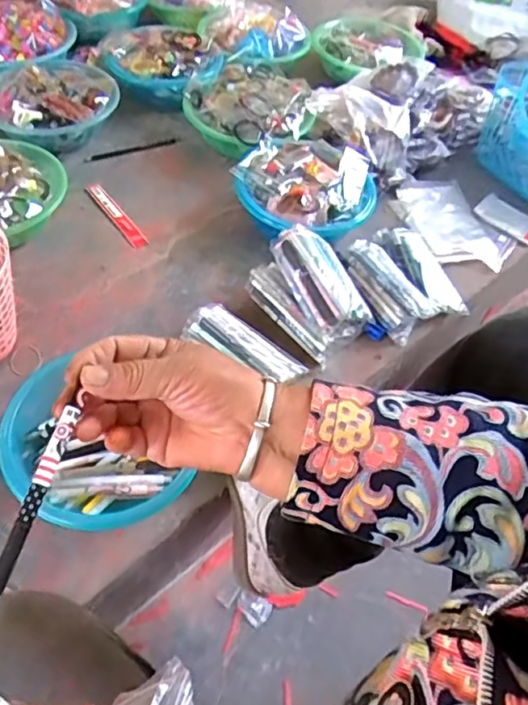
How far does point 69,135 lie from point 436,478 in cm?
94.6

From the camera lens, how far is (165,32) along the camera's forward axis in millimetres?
1203

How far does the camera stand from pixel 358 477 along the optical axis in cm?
33.5

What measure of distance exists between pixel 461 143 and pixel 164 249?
0.64 meters

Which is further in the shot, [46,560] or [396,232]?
[396,232]

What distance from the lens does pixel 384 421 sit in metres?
0.34

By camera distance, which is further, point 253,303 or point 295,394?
point 253,303

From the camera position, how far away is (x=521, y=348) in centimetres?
44.5

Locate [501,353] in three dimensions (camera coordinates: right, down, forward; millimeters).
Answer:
(178, 1, 449)

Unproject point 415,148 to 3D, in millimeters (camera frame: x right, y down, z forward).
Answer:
(280, -378, 1103)

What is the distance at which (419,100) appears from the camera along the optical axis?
43.91 inches

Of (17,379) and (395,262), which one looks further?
(395,262)

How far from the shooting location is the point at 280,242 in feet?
2.82

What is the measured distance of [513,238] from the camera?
106.2 centimetres

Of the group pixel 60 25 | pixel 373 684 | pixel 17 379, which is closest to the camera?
pixel 373 684

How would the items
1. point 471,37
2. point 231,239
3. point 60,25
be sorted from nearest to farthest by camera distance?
point 231,239, point 60,25, point 471,37

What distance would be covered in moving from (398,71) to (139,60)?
1.641 ft

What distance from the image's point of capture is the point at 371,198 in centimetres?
101.9

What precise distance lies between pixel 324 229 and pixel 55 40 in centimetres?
73.3

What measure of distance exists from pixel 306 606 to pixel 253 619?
0.249 ft

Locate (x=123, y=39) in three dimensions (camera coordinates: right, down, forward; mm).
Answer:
(-293, -651, 1222)

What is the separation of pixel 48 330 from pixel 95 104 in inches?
18.65

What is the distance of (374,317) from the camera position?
2.822 feet
